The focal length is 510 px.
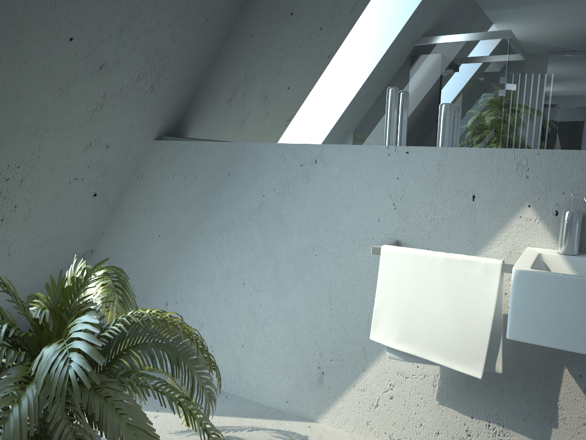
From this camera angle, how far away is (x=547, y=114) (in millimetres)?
1782

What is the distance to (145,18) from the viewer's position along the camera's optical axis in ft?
6.64

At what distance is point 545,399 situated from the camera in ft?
5.82

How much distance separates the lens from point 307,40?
7.29 feet

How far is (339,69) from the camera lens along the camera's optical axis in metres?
2.16

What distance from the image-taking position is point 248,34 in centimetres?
237

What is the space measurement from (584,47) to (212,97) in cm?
160

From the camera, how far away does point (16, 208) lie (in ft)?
7.38

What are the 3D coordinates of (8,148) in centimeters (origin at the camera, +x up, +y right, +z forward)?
(28, -112, 199)

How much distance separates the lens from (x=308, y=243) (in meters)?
2.19

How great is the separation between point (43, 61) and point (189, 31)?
652 mm

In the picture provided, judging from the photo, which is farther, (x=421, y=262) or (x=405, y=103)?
(x=405, y=103)

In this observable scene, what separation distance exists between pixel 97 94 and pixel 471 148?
4.95 ft

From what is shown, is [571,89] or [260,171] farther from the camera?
[260,171]

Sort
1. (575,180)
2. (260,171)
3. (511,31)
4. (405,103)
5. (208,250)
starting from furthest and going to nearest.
(208,250)
(260,171)
(405,103)
(511,31)
(575,180)

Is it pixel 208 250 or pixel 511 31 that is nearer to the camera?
pixel 511 31

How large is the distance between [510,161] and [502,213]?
180 millimetres

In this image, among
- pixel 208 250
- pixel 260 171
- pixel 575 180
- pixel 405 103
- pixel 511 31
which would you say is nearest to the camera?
pixel 575 180

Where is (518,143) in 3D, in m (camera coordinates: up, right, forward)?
(0.28, 0.82, 1.84)

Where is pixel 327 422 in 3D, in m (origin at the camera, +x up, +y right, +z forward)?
(-0.89, 0.15, 2.24)

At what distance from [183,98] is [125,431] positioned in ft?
5.51

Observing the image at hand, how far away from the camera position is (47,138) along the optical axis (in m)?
2.10

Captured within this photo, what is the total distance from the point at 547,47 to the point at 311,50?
0.93 metres
